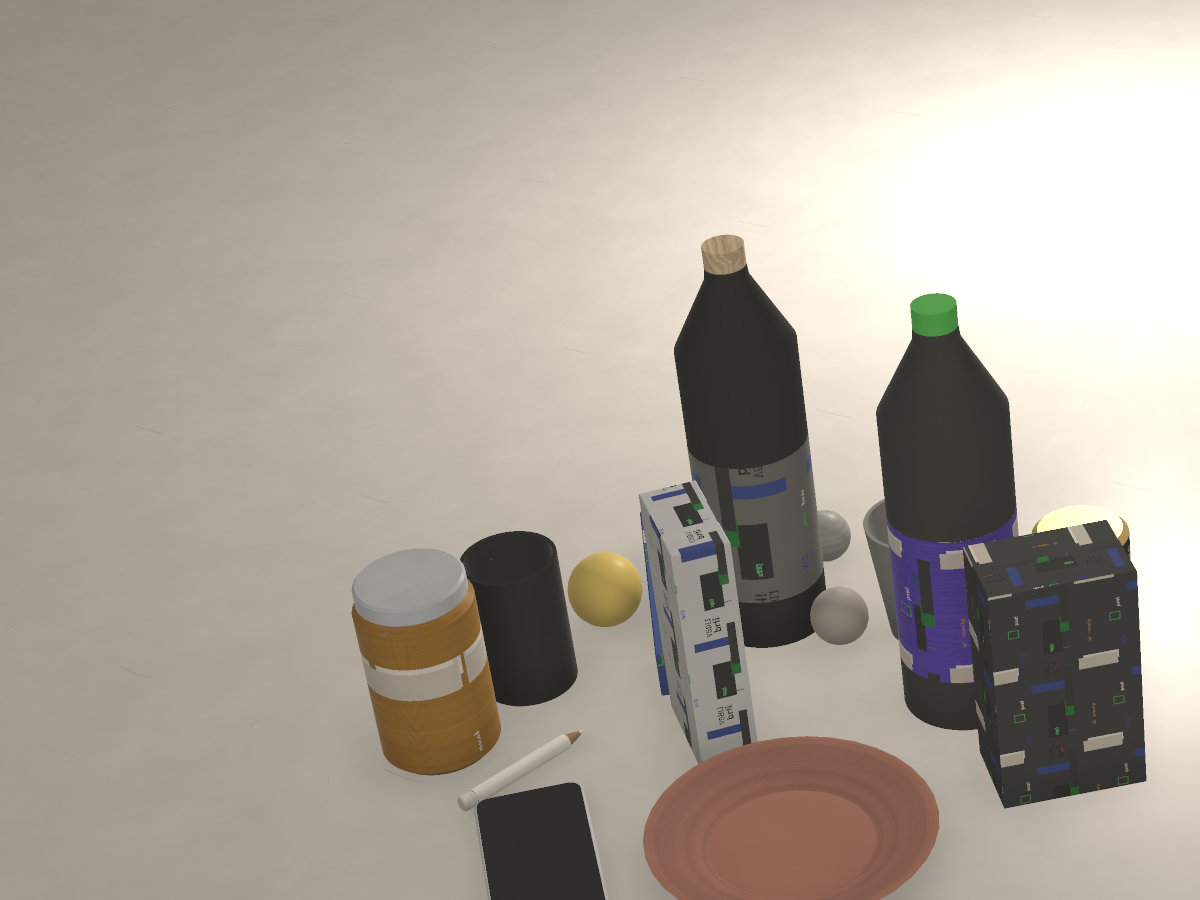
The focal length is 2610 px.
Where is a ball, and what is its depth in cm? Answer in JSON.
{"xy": [605, 589], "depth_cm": 194.9}
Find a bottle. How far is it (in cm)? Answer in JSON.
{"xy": [752, 444], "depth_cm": 184.5}
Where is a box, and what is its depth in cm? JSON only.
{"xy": [698, 619], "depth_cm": 174.6}
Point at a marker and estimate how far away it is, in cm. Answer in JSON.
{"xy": [517, 770], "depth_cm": 182.8}
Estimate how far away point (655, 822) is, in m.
1.745
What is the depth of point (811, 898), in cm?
167.2
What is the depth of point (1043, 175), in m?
2.561
